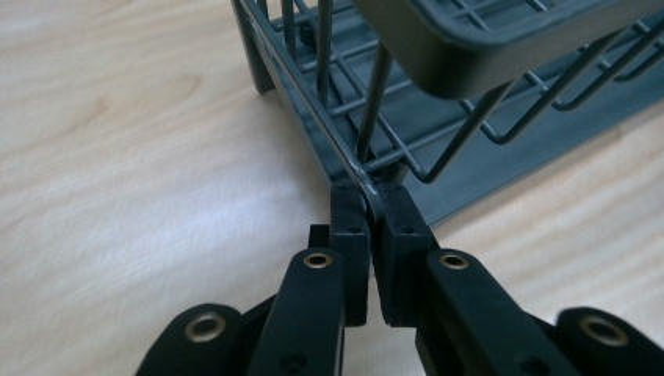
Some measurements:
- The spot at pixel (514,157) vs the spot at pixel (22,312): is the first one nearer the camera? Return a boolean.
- False
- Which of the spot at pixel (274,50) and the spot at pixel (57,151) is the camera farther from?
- The spot at pixel (57,151).
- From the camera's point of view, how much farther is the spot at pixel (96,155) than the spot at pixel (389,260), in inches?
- 2.5 inches.
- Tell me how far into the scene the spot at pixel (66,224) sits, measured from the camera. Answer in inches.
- 5.1 inches.
